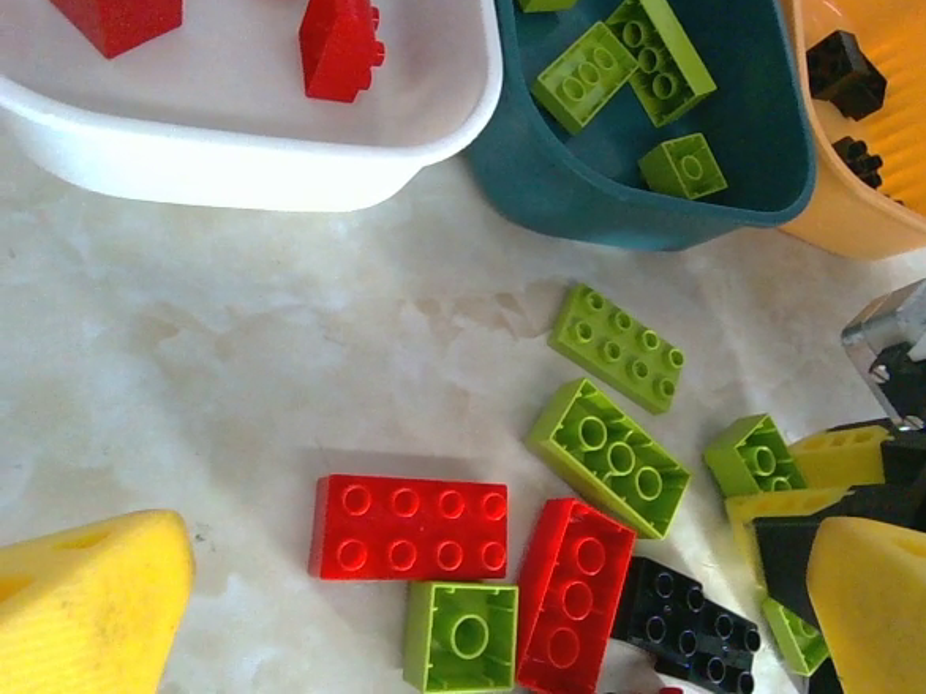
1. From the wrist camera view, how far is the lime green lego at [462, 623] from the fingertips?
Around 0.127 metres, I'd say.
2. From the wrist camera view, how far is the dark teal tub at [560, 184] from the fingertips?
Around 0.162 metres, I'd say.
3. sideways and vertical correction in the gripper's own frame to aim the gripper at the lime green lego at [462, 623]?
It's 0.012 metres left and 0.106 metres down.
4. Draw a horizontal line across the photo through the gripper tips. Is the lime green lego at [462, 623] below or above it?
The lime green lego at [462, 623] appears below the gripper tips in the photo.
